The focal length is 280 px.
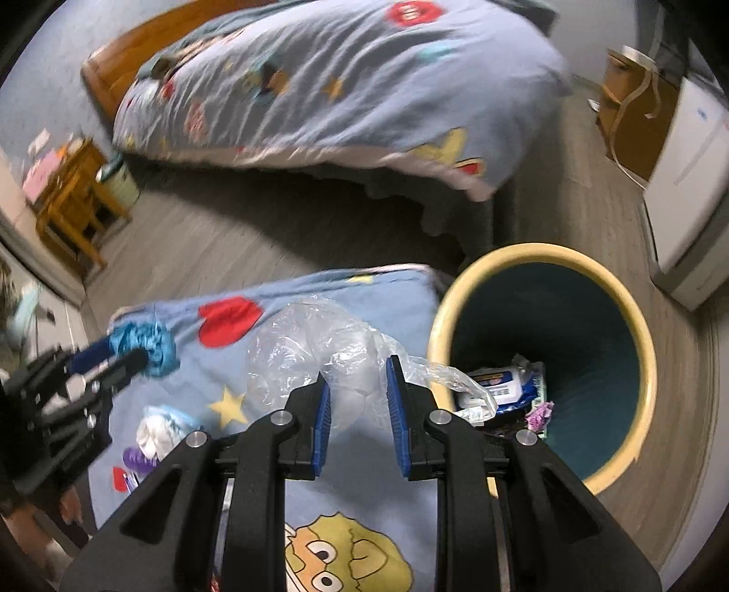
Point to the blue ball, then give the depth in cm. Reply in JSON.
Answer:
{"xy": [153, 344], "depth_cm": 15.4}

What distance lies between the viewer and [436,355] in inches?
8.54

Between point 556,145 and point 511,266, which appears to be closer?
point 511,266

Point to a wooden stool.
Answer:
(73, 205)

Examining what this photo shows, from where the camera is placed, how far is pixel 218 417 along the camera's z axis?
0.251 metres

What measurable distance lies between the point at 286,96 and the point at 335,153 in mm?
188

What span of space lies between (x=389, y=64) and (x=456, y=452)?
1.224 ft

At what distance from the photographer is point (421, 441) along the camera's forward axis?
7.1 cm

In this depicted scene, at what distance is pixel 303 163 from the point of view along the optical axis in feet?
1.411

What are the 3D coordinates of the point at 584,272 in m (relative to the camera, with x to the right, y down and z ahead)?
(0.248, -0.028, 0.235)

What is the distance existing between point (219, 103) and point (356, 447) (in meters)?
0.737

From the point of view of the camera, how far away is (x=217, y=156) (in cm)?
62.0

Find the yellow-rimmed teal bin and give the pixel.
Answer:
[638,355]

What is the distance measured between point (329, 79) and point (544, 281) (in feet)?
1.340

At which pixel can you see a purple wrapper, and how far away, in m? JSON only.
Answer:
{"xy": [540, 415], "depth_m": 0.327}

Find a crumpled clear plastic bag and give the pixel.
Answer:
[301, 351]

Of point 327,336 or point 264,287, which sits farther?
point 264,287

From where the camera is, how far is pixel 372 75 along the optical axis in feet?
0.904

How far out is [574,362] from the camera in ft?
1.009

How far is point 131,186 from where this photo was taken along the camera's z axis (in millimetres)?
1033

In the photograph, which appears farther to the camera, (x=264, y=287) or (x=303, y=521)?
(x=264, y=287)

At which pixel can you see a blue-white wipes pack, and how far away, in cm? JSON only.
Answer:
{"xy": [501, 383], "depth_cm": 35.8}

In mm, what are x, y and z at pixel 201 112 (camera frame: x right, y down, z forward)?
(-427, -500, 538)
